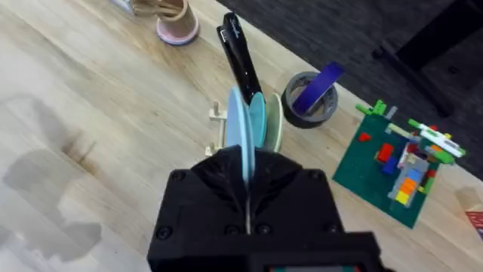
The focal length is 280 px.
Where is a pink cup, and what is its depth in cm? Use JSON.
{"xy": [177, 22], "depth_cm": 48.3}
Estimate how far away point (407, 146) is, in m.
0.466
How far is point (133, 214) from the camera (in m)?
0.452
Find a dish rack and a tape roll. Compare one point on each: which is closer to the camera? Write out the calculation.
Dish rack: at (219, 119), depth ~ 49.4 cm
Tape roll: at (311, 95), depth ~ 40.7 cm
Compare the depths: 40.7 < 49.4
Closer to the camera: tape roll
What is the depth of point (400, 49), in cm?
139.7
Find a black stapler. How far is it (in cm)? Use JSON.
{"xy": [238, 56], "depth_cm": 48.1}
